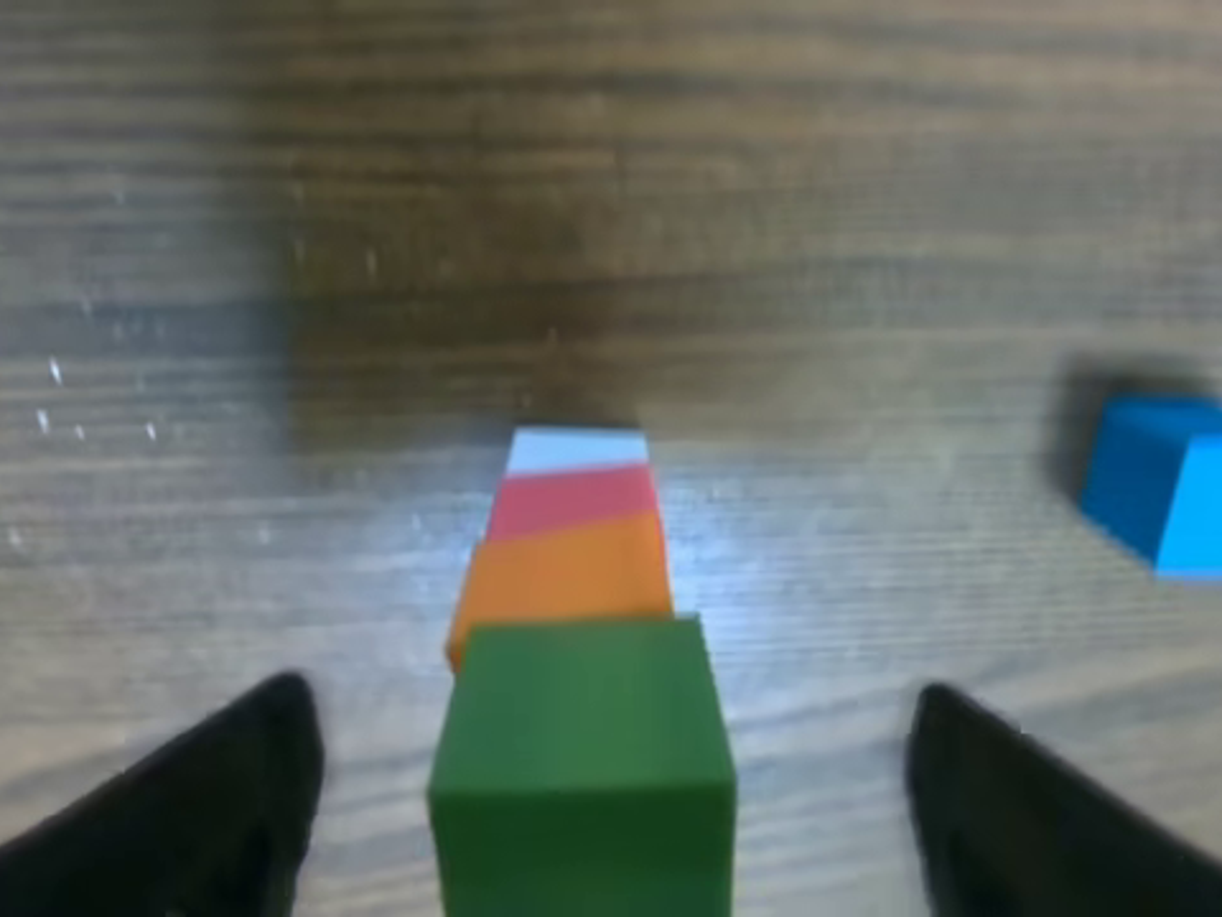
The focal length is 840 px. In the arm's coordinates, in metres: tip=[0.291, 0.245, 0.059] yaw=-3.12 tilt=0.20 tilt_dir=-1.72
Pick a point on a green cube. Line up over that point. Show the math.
Green cube: at (581, 793)
Where the gripper would land: (604, 504)
Gap right in the image ~ -0.004 m
Gap up in the image ~ 0.015 m (measured parallel to the ground, though from here the point appears below the landing spot)
Image right, in the arm's axes = (cos(yaw), sin(yaw)) = (cos(-3.12), sin(-3.12)) = (-1.000, -0.022)
Image up, in the arm's axes = (-sin(yaw), cos(yaw)) = (0.022, -1.000)
Move = gap right * image right + gap up * image up = -0.004 * (-1.000, -0.022) + 0.015 * (0.022, -1.000) = (0.004, -0.015) m
Target = tip + move = (0.291, 0.245) + (0.004, -0.015) = (0.295, 0.230) m
Distance to move = sqrt(0.004**2 + (-0.015)**2) = 0.016 m
Lined up before the move (within 0.02 m)? 0.016 < 0.02, so yes
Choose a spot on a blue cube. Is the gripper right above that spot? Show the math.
Blue cube: at (1205, 472)
Where the gripper would land: (604, 504)
Gap right in the image ~ 0.105 m
Gap up in the image ~ 0.017 m
Image right, in the arm's axes = (cos(yaw), sin(yaw)) = (cos(-3.12), sin(-3.12)) = (-1.000, -0.022)
Image up, in the arm's axes = (-sin(yaw), cos(yaw)) = (0.022, -1.000)
Move = gap right * image right + gap up * image up = 0.105 * (-1.000, -0.022) + 0.017 * (0.022, -1.000) = (-0.105, -0.019) m
Target = tip + move = (0.291, 0.245) + (-0.105, -0.019) = (0.186, 0.226) m
Distance to move = sqrt((-0.105)**2 + (-0.019)**2) = 0.107 m
Lined up (within 0.02 m)? 0.107 >= 0.02, so no
